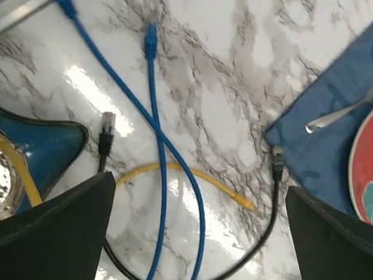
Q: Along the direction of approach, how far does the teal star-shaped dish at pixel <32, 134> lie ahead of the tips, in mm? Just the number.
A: 102
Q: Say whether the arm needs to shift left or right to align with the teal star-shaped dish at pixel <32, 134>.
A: left
